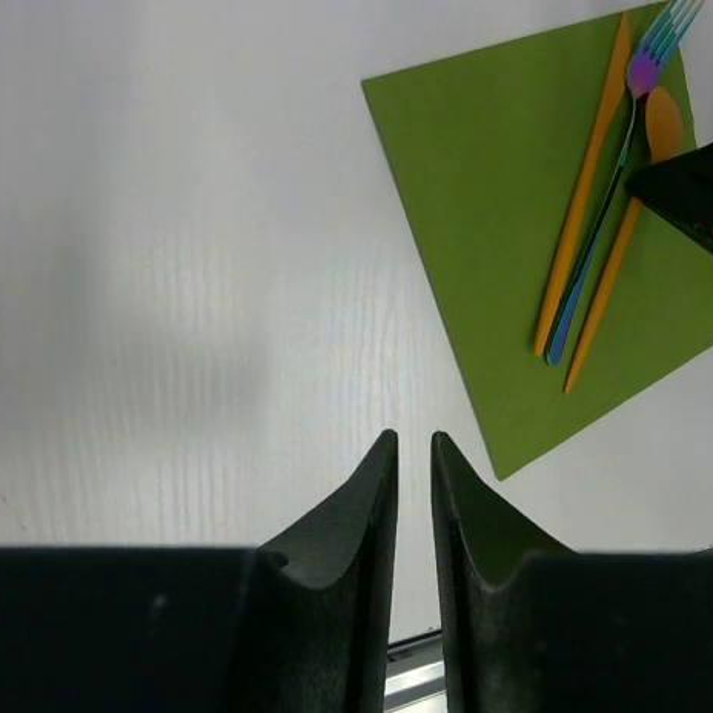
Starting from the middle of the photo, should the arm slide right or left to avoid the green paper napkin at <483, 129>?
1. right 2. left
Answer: 2
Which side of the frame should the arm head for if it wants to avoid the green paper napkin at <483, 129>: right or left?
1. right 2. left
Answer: 2
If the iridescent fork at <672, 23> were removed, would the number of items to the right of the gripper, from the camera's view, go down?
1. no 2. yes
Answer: 2
